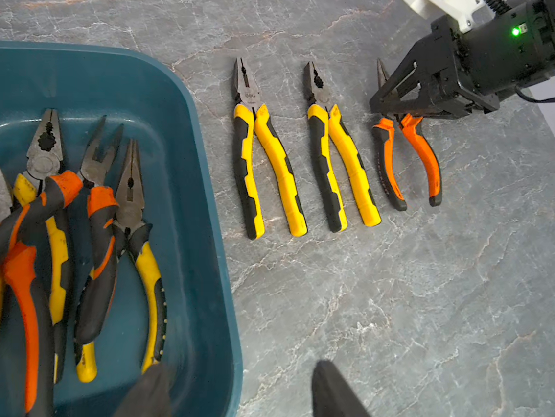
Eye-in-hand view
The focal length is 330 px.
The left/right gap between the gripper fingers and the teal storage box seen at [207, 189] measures 17 mm left.
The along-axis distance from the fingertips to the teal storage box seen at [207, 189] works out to 129 mm.
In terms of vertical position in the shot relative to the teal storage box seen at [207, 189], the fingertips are further down.
